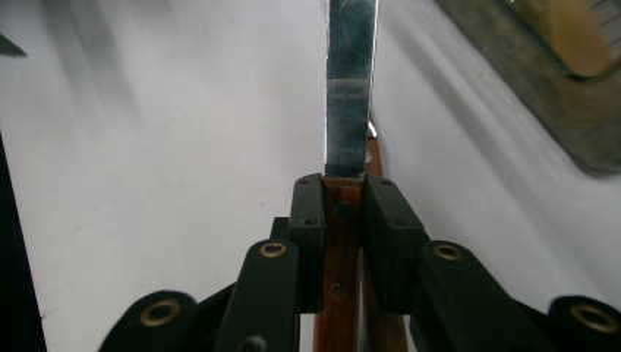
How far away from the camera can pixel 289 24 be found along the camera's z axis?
0.604ft

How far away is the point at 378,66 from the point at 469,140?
0.192 ft

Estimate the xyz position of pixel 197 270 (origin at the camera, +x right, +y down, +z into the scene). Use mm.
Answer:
(-56, 46, 156)

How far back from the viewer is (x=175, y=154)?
0.176m

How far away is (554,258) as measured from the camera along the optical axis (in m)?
0.130

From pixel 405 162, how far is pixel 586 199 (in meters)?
0.076

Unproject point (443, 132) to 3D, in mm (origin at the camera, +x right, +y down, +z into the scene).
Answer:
(63, -20, 151)

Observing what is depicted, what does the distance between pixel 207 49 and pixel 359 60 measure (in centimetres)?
13.9

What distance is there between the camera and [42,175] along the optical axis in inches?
7.45

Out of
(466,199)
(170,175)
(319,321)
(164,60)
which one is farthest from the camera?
(164,60)

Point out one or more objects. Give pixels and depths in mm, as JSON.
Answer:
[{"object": "knife", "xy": [349, 89], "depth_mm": 86}]

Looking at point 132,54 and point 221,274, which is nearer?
point 221,274

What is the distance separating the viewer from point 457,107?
0.152 meters

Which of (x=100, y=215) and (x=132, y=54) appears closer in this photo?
(x=100, y=215)

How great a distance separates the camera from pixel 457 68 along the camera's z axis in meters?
0.157

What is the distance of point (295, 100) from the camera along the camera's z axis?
17.0cm

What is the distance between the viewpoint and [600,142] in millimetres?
121

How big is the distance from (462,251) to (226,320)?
1.89 inches
